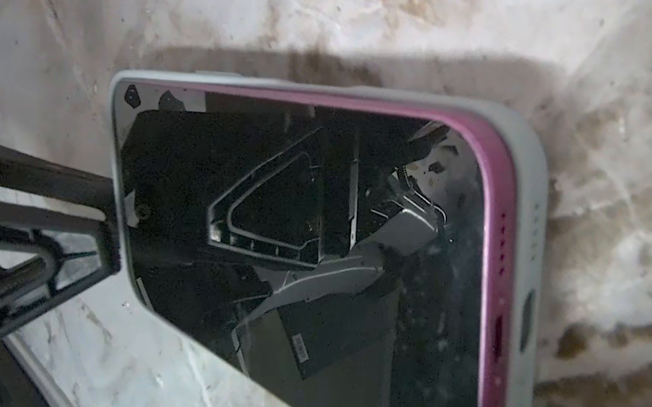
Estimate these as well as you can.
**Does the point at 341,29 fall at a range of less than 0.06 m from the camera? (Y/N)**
N.

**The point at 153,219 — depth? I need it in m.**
0.173 m.

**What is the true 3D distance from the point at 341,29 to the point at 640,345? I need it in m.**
0.090 m.

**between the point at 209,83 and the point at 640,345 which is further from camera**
The point at 209,83.

